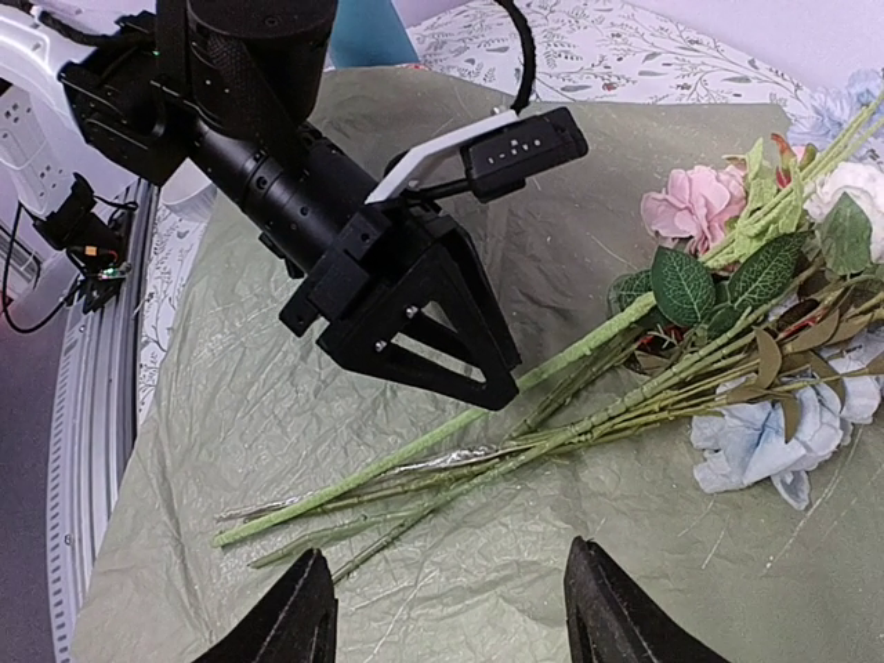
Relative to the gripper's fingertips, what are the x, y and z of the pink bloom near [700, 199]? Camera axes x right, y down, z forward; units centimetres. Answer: (13.4, -12.1, 12.5)
